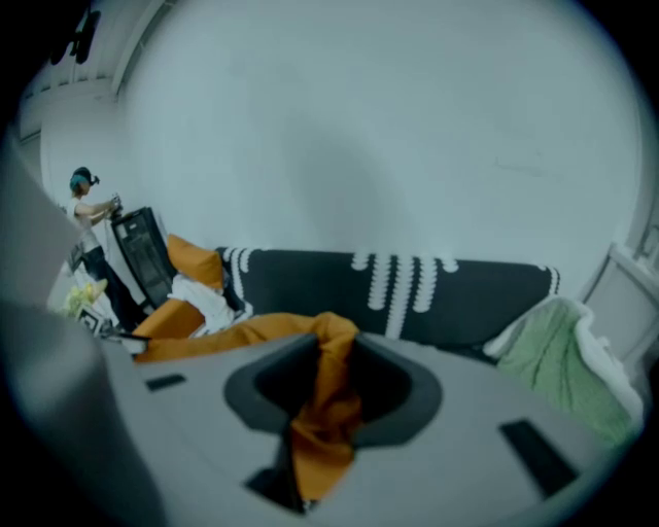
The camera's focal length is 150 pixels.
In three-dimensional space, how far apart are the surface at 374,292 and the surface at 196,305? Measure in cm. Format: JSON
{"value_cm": 79.1}

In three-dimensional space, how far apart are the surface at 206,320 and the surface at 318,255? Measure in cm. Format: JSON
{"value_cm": 65.6}

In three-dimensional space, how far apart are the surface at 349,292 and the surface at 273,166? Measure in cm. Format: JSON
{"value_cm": 48.1}

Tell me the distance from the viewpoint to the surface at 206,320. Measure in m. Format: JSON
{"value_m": 0.604}

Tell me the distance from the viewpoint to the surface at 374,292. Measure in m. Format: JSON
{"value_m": 0.456}

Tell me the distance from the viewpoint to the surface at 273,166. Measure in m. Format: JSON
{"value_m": 0.443}

